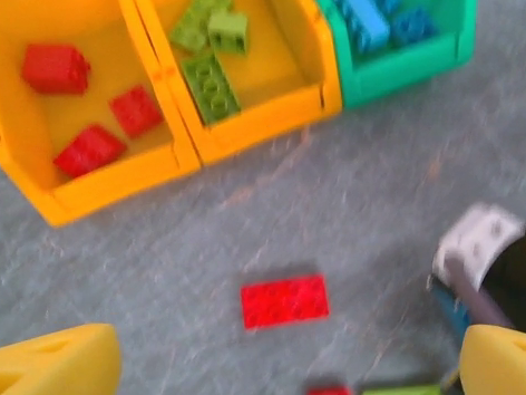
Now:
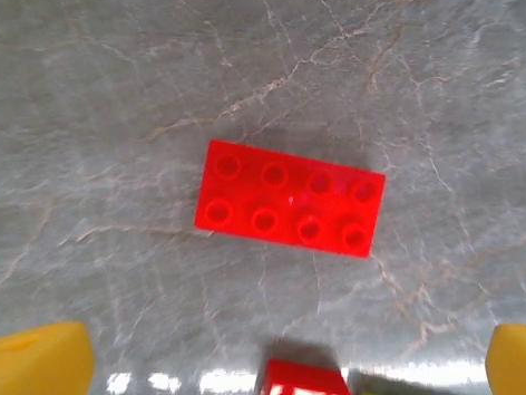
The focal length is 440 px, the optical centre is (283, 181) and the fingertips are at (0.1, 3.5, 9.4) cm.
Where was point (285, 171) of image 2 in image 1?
[277, 289]
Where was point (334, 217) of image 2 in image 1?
[306, 301]
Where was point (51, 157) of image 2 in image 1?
[169, 323]
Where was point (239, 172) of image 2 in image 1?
[257, 296]
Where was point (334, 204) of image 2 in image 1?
[304, 295]
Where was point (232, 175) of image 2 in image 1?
[255, 299]
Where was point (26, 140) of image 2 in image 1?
[155, 318]
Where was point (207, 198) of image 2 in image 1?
[247, 314]
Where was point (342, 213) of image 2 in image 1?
[309, 298]
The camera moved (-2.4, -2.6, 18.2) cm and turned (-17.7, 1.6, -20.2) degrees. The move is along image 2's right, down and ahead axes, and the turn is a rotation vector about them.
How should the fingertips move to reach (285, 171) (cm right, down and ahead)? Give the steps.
Match in image 1: (277, 289)
Lens distortion: small
With the camera's turn undone = (277, 289) rotated by (17.7, -1.6, 20.2) degrees = (253, 143)
Parallax in x = 253 − 285 = -32 px
Pixels from centre = 253 − 283 = -30 px
Depth = (focal length × move right − pixels from centre × move ahead) / parallax = (440 × (-2.4) − (-30) × 18.2) / (-32) = (-1056 − (-546)) / (-32) = -510 / (-32) = 15.9 cm
Right of the camera = (x − centre x) × depth / focal length = (285 − 283) × 15.9 / 440 = 0.1 cm
Down from the camera = (y − centre y) × depth / focal length = (171 − 181) × 15.9 / 440 = -0.4 cm
Offset = (right, down, depth) − fingertips = (0.1, -0.4, 15.9) − (0.1, 3.5, 9.4) = (0.0, -3.9, 6.5) cm
Between the fingers? no
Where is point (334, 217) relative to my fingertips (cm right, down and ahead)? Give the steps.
Match in image 1: (306, 301)
Lens distortion: small
With the camera's turn undone = (306, 301) rotated by (17.7, -1.6, 20.2) degrees = (275, 163)
Parallax in x = 275 − 334 = -59 px
Pixels from centre = 275 − 283 = -8 px
Depth = (focal length × move right − pixels from centre × move ahead) / parallax = (440 × (-2.4) − (-8) × 18.2) / (-59) = (-1056 − (-145.6)) / (-59) = -910.4 / (-59) = 15.4 cm
Right of the camera = (x − centre x) × depth / focal length = (334 − 283) × 15.4 / 440 = 1.8 cm
Down from the camera = (y − centre y) × depth / focal length = (217 − 181) × 15.4 / 440 = 1.3 cm
Offset = (right, down, depth) − fingertips = (1.8, 1.3, 15.4) − (0.1, 3.5, 9.4) = (1.7, -2.2, 6.0) cm
Between the fingers? no
